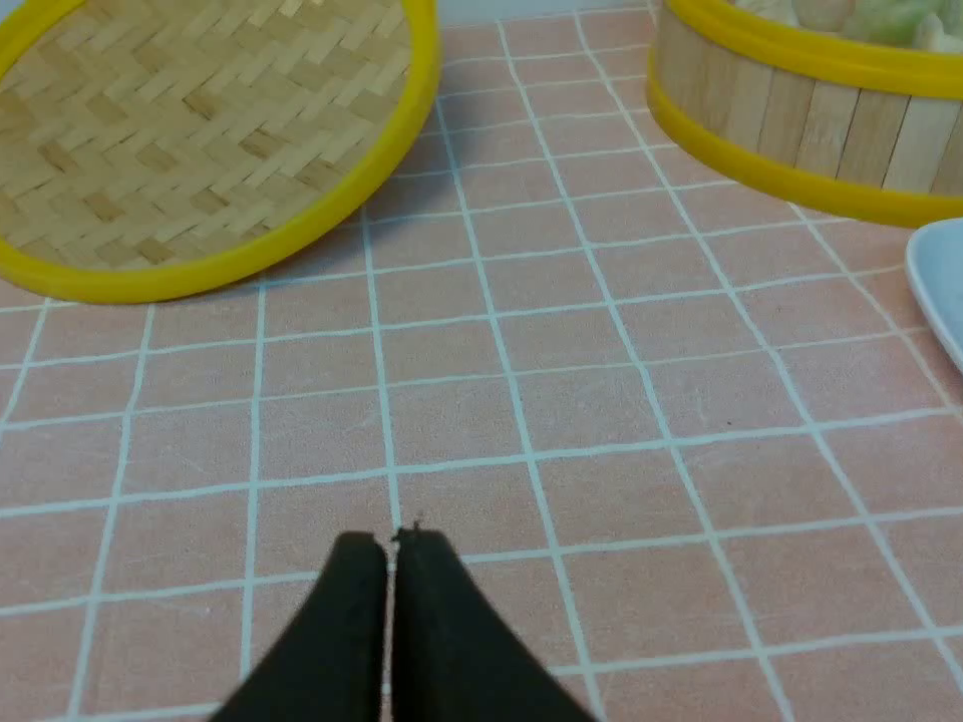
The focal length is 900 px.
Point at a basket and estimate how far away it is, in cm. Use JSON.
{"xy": [859, 128], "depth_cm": 36.8}
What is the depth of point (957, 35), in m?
0.430
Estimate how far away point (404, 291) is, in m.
0.381
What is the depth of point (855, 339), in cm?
33.6
